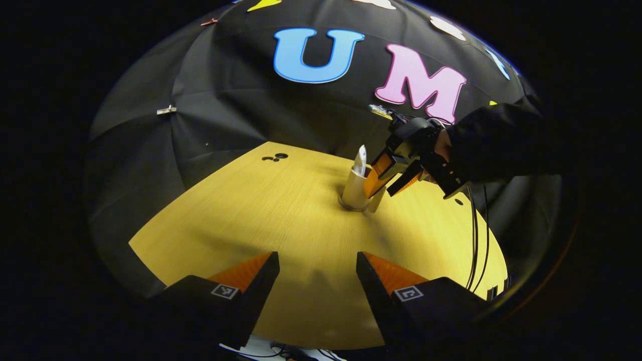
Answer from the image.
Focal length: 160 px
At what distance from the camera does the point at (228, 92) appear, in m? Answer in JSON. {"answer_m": 0.49}
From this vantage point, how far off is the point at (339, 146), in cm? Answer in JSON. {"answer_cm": 65}
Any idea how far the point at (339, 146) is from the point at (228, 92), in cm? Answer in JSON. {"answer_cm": 56}
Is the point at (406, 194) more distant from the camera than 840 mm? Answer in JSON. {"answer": false}
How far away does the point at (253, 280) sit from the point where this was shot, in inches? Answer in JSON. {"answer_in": 4}
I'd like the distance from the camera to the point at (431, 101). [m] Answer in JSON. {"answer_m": 0.42}
